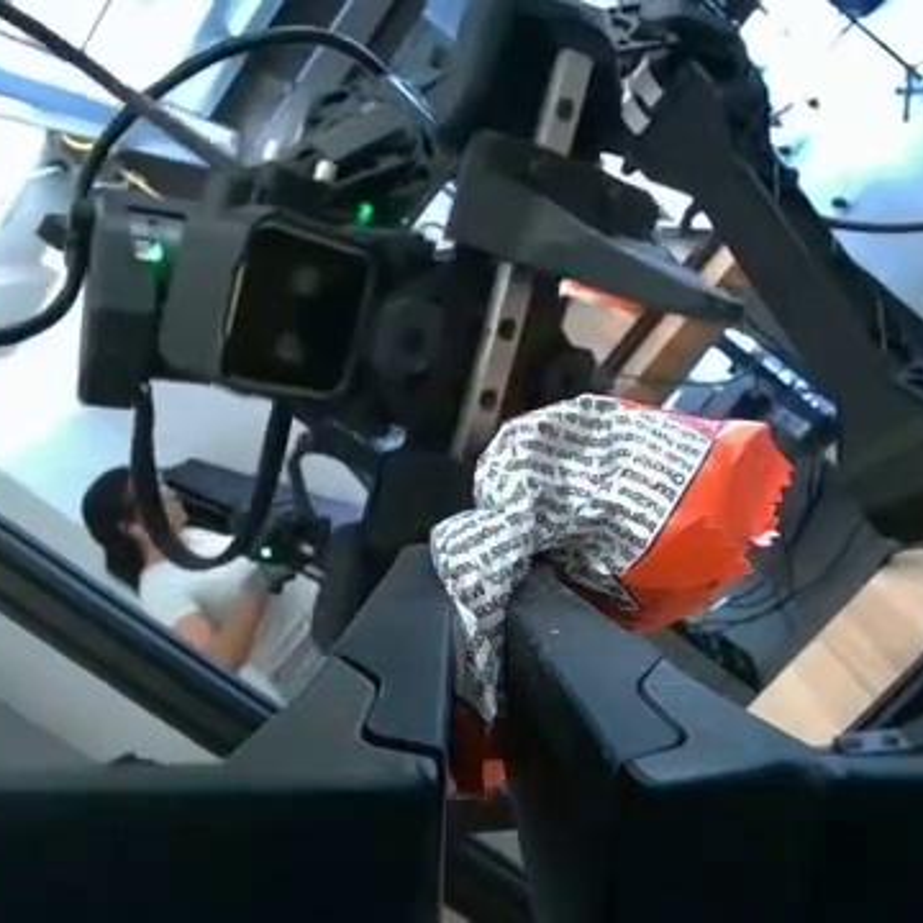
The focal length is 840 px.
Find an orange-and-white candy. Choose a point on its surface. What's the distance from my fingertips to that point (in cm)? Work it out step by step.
Where the fingertips would meet: at (491, 598), depth ≈ 10.9 cm
Orange-and-white candy: at (621, 514), depth ≈ 10.0 cm
Forward = object depth - fingertip depth = 10.0 - 10.9 = -0.9 cm
Right of the fingertips ≈ 1.5 cm
Down from the fingertips ≈ -1.2 cm
Straight-line distance = sqrt(forward^2 + right^2 + down^2) = sqrt((-0.9)^2 + 1.5^2 + (-1.2)^2) = 2.1 cm
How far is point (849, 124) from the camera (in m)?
3.252
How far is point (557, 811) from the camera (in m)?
0.073
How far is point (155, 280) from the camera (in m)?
0.265
